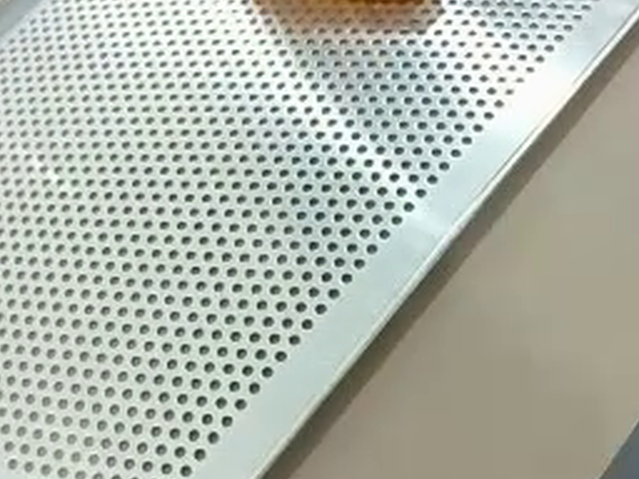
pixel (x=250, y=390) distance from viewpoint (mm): 346
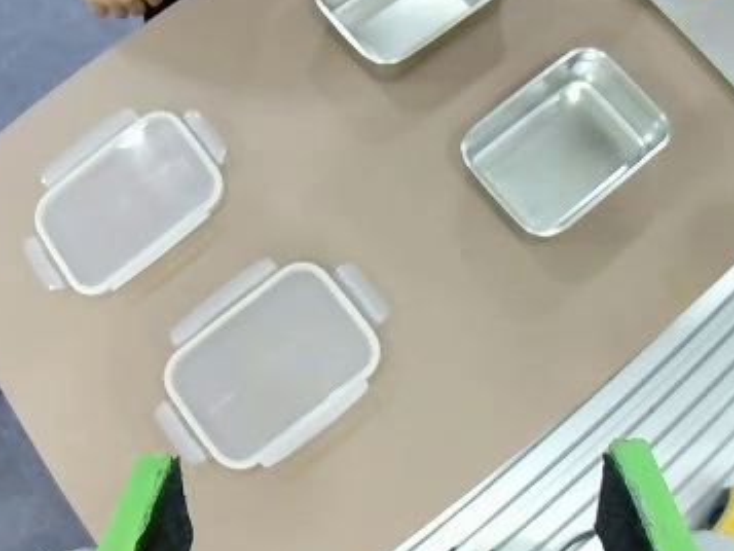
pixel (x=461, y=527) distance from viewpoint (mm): 782
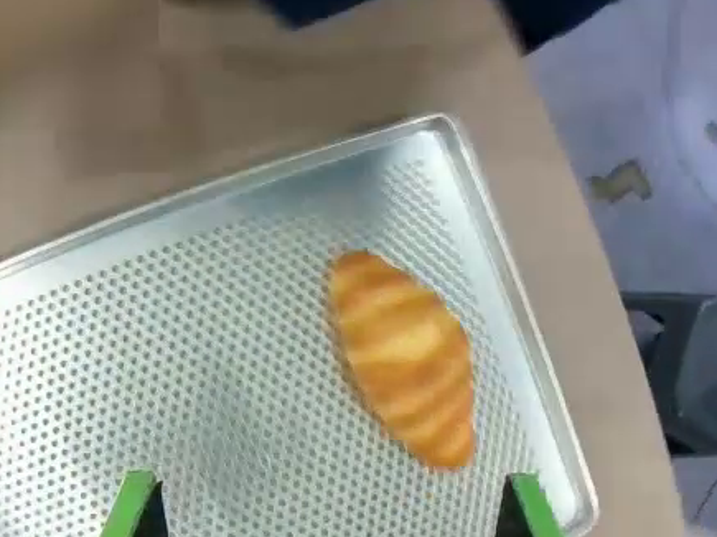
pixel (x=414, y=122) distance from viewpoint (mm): 382
